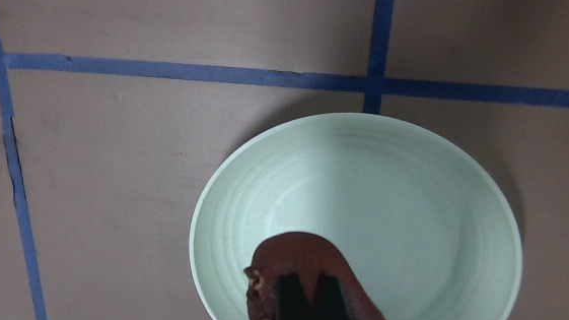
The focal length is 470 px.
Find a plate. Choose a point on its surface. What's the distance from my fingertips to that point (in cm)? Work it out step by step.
Where the fingertips would meet: at (306, 306), depth ~ 16.0 cm
Plate: at (417, 217), depth ~ 29.1 cm
Ahead = object depth - fingertip depth = 29.1 - 16.0 = 13.1 cm
Right of the fingertips ~ 7.8 cm
Down from the fingertips ~ -0.7 cm
Total distance = sqrt(ahead**2 + right**2 + down**2) = sqrt(13.1**2 + 7.8**2 + (-0.7)**2) = 15.3 cm
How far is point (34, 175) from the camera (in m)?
0.331
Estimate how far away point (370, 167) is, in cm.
28.5
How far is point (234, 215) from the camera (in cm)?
30.9
